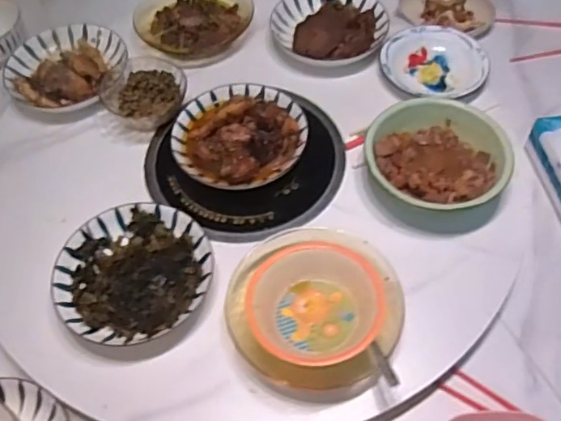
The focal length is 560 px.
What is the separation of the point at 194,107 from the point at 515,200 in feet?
1.47

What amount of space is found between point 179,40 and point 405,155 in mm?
397

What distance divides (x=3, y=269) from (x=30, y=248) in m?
0.04

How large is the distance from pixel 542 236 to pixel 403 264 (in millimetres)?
196

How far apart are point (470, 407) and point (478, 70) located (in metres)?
0.49

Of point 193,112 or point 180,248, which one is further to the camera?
point 193,112

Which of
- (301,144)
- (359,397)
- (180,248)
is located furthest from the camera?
(301,144)

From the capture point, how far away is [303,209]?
721 millimetres

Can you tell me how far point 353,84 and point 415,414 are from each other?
47.4 centimetres

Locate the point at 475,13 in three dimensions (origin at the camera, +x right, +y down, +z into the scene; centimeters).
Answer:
(33.6, -34.0, 97.6)

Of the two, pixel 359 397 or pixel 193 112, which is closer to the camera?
pixel 359 397

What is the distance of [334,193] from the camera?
2.404 ft

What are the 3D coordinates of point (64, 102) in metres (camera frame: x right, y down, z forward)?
(-0.316, -0.158, 0.816)

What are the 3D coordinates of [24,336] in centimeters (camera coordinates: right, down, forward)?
(-29.2, 14.4, 63.3)

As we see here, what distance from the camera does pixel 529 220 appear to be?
0.73 meters

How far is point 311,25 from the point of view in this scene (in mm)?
857

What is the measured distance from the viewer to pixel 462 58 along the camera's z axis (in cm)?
85.8

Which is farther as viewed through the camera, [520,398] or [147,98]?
[147,98]

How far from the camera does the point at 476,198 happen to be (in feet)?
2.17

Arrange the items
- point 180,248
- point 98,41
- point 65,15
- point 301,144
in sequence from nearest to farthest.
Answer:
point 180,248, point 301,144, point 98,41, point 65,15

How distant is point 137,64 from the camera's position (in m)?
0.82

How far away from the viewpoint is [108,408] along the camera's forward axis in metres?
0.58

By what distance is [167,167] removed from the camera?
0.77 meters
